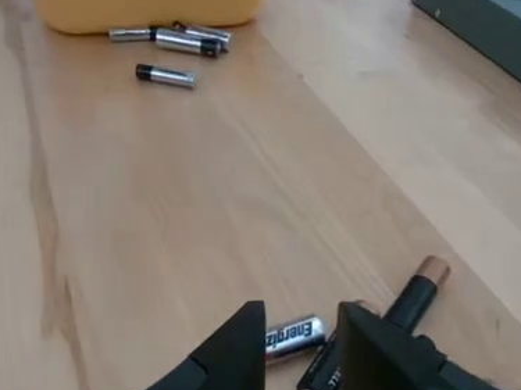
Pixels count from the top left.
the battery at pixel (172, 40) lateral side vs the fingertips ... left
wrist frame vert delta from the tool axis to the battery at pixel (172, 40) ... 7.7 centimeters up
